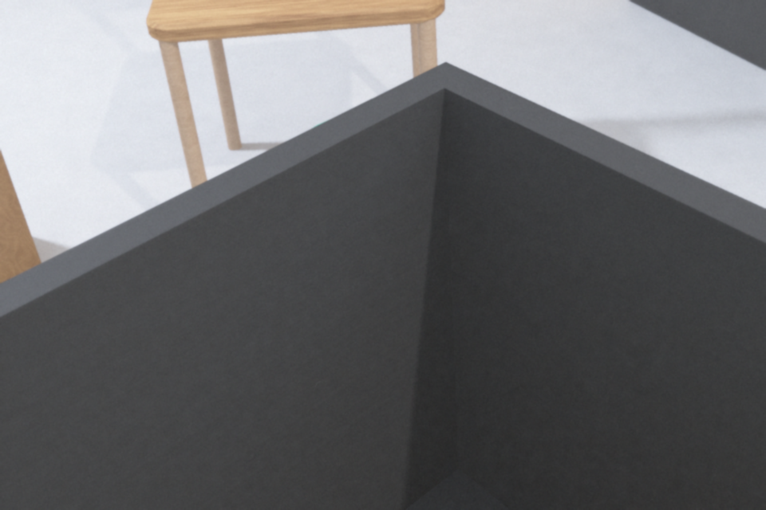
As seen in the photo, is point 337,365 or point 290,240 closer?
point 290,240

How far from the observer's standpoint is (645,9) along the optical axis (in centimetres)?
242.0

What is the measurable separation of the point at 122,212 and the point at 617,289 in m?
1.74

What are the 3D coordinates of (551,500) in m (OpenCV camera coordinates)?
(0.058, 0.084, 0.353)

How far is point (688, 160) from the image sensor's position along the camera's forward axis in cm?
192.1

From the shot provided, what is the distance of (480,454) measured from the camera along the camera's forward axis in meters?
0.38

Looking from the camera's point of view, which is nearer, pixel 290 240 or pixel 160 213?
pixel 160 213

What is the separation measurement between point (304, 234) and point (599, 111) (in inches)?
73.97

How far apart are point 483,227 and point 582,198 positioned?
46 mm

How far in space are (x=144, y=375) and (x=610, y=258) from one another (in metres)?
0.12

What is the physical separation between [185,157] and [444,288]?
133.9 cm

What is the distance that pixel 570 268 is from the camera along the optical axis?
0.939 ft

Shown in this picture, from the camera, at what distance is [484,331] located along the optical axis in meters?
0.34

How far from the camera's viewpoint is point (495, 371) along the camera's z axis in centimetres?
34.2

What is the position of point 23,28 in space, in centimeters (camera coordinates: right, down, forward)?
(-90.3, -57.0, 257.8)

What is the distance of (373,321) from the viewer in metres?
0.32

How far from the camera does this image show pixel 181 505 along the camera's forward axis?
0.973 ft

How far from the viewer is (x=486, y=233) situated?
309 millimetres

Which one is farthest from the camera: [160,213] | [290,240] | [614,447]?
[614,447]

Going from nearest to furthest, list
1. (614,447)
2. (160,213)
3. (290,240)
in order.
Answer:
(160,213), (290,240), (614,447)

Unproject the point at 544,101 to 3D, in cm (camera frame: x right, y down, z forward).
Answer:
(33.4, -31.8, 212.4)

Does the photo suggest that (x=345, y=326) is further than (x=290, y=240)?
Yes

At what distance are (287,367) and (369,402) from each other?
0.05 metres
